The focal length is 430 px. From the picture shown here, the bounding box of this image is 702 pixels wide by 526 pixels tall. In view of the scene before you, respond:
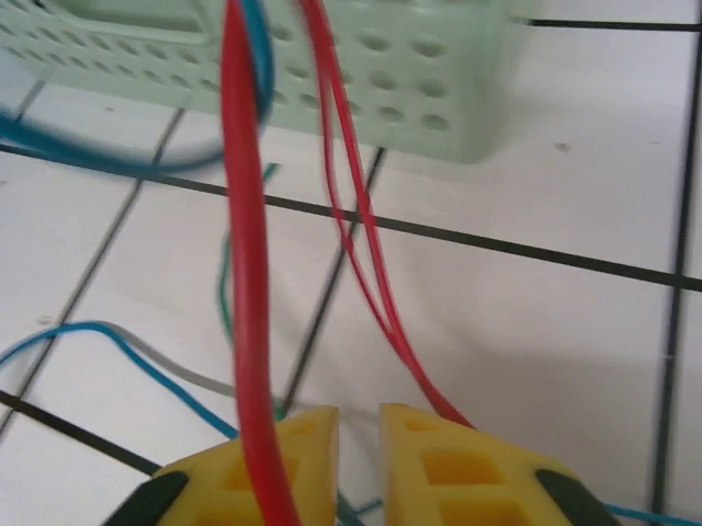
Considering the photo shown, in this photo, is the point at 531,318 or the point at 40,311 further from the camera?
the point at 40,311

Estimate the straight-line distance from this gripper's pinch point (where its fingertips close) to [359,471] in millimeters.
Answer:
37

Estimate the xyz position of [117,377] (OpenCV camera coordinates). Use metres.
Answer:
(-0.082, 0.039, 0.151)

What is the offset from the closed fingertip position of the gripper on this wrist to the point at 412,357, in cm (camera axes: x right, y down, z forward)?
(1.7, -0.7, 3.8)

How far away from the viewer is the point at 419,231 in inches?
5.80

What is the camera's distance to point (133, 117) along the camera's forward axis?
20.4 centimetres

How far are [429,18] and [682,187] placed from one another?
0.098m

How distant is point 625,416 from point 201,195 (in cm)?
16.2

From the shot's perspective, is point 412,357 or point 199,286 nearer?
point 412,357

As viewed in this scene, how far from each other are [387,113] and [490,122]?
34 millimetres

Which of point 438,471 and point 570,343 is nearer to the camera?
point 438,471

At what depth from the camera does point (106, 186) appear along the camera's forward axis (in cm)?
19.0

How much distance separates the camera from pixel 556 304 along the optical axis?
12.8 centimetres

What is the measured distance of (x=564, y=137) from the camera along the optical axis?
14.9 cm

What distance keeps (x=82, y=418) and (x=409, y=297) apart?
4.70 inches

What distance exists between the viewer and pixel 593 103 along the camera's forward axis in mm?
151

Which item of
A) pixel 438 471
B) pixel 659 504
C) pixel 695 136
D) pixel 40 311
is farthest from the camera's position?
pixel 40 311

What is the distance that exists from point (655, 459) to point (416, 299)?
0.243ft

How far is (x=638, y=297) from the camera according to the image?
4.86 inches

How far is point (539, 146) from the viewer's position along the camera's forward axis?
150 mm

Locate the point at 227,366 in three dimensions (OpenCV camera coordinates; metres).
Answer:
(-0.041, 0.033, 0.144)

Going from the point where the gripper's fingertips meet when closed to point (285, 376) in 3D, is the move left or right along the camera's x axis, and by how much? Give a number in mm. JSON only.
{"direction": "left", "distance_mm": 23}

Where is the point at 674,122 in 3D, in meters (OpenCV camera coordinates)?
(0.107, -0.048, 0.142)

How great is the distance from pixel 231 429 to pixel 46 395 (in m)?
0.076

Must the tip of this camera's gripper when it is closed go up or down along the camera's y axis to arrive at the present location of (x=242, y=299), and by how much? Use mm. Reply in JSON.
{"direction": "up", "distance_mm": 31}

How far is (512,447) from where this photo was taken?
7.0cm

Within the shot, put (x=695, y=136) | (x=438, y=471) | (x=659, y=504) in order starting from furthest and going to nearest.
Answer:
1. (x=695, y=136)
2. (x=659, y=504)
3. (x=438, y=471)
